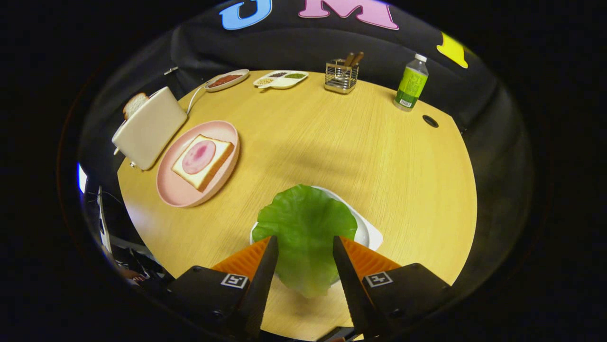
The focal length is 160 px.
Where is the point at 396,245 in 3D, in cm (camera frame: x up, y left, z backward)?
(-10.9, -12.2, -17.0)

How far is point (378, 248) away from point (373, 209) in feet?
0.210

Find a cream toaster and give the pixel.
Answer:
[151, 127]

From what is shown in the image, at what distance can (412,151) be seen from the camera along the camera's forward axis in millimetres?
252

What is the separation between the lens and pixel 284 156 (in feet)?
0.857

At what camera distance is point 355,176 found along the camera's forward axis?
23.2 cm

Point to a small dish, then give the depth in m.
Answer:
[226, 80], 0.453 m

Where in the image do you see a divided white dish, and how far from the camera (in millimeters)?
[281,79], 403 millimeters

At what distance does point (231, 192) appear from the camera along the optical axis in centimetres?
23.0

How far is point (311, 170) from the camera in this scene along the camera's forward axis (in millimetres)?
243

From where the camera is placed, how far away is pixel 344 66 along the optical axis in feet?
0.918

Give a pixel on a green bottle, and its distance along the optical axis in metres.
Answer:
(411, 83), 0.240 metres

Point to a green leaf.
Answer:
[305,228]

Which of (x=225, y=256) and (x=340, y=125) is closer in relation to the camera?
(x=225, y=256)

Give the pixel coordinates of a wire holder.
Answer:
[340, 76]

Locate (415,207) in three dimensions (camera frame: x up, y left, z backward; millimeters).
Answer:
(-54, -167, -195)

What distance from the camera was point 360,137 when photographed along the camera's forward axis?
0.274 metres

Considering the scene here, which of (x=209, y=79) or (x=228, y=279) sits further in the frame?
(x=209, y=79)

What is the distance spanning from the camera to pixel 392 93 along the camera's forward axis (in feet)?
1.235

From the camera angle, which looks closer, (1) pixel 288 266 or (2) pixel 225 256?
(1) pixel 288 266

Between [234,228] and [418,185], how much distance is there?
0.988 ft

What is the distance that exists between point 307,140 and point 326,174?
0.281 feet

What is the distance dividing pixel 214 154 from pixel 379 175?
0.894ft
